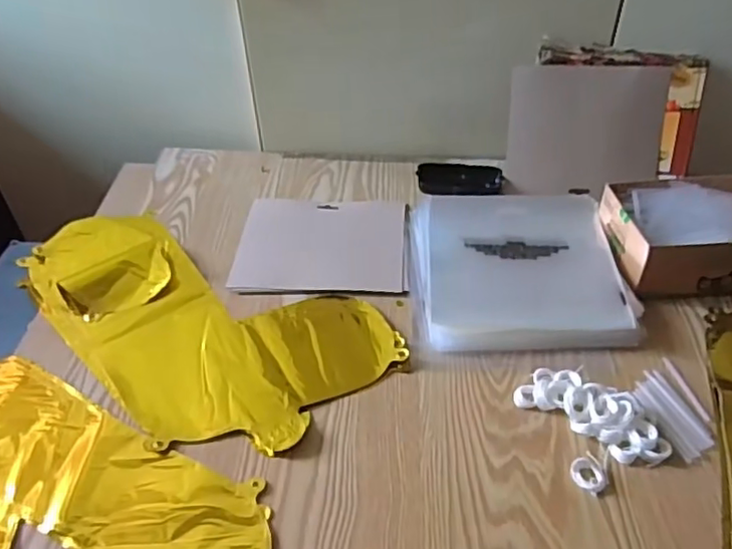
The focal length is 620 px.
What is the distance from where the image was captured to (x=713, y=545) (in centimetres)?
46.3

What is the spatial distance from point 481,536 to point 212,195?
56.5 cm

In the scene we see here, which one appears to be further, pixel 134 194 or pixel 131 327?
pixel 134 194

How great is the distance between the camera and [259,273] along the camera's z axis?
72.5cm

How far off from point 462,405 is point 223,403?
8.71 inches

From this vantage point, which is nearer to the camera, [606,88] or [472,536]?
[472,536]

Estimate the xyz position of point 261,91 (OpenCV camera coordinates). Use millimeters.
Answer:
(-140, -246, 863)

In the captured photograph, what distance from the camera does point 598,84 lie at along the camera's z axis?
793 mm

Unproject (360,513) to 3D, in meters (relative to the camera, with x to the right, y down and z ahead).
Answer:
(-0.004, 0.192, 0.492)

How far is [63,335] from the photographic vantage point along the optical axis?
0.652 m

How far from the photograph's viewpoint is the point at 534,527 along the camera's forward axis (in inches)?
18.80

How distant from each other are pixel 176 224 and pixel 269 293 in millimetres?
185

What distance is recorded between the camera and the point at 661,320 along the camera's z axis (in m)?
0.655

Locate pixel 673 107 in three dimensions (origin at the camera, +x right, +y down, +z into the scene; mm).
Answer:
(391, -211, 794)

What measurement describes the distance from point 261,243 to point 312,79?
24.8cm

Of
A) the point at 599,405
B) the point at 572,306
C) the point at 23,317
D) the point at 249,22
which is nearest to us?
the point at 599,405

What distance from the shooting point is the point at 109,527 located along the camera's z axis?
48.9 centimetres

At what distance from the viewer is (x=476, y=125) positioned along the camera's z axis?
868 mm

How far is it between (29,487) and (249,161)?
1.722 ft

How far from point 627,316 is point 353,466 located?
1.017 feet

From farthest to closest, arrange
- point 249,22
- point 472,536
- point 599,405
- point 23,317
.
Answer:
point 249,22, point 23,317, point 599,405, point 472,536

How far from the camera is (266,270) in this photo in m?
0.730
